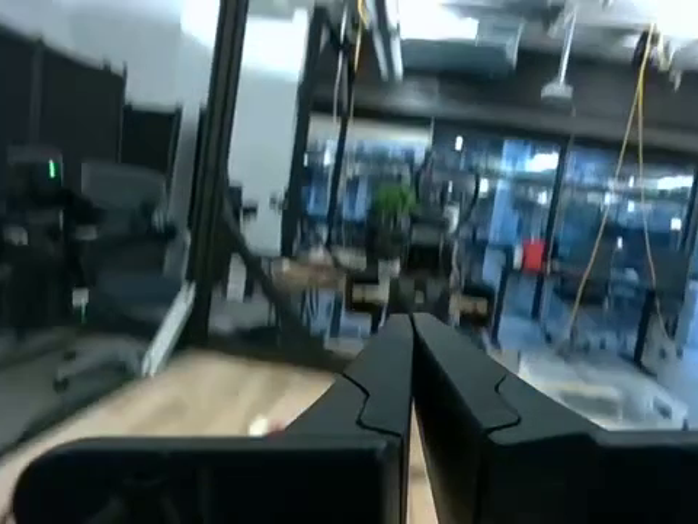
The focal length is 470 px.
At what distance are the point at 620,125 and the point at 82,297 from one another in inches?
175.74

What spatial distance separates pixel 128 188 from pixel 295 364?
2.08m

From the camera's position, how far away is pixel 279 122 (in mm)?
3600

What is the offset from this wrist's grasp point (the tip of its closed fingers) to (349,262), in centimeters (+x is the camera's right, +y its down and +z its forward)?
(-1.1, -1.5, 186.8)

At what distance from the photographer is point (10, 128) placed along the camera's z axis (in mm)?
2614

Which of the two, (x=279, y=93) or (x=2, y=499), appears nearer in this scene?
(x=2, y=499)

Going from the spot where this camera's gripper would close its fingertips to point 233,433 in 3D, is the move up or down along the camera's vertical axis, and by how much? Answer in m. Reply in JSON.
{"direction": "down", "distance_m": 0.179}

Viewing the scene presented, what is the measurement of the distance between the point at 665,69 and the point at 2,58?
15.808 ft

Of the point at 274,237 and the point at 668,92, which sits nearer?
the point at 274,237

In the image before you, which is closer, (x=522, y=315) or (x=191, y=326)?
(x=191, y=326)

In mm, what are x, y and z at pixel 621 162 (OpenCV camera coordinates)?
(2416, -883, 4047)

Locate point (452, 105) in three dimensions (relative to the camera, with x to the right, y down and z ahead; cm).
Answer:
(93.6, -140.4, 420.3)

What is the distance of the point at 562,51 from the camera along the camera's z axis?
386.3 cm

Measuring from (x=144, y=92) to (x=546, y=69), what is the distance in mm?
3310

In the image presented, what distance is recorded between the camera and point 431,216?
0.65 meters

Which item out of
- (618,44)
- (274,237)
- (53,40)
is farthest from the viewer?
(618,44)

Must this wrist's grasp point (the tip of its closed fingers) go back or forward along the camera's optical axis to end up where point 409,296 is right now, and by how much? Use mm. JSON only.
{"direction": "forward", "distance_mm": 450}

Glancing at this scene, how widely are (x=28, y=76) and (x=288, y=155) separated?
1616 millimetres

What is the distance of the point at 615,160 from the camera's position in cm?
405.2

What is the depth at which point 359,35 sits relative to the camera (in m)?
3.54

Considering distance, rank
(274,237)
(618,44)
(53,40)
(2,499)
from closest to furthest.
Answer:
(2,499)
(274,237)
(53,40)
(618,44)

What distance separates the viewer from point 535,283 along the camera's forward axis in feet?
13.62

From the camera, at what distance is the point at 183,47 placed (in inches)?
145.56

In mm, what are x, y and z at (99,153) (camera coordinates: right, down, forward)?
(-1602, -699, 3132)

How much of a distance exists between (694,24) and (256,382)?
4130 millimetres

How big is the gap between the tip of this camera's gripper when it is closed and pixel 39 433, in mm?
538

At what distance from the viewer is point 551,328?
4.17 m
